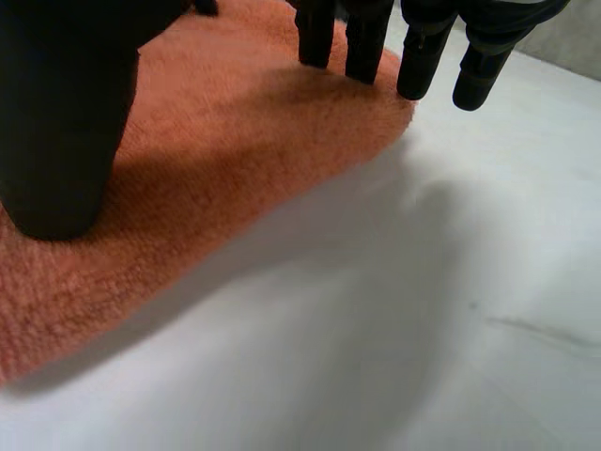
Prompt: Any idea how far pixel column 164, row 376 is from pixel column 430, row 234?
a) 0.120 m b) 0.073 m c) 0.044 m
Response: a) 0.120 m

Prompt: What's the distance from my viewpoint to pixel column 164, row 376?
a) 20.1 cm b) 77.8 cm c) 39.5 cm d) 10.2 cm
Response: d) 10.2 cm

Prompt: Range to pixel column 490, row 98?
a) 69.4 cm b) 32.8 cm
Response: b) 32.8 cm

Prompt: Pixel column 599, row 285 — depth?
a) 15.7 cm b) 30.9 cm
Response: a) 15.7 cm

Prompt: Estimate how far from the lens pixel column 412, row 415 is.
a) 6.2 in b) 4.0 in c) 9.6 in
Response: b) 4.0 in

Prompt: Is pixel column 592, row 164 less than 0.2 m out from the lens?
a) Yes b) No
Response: b) No

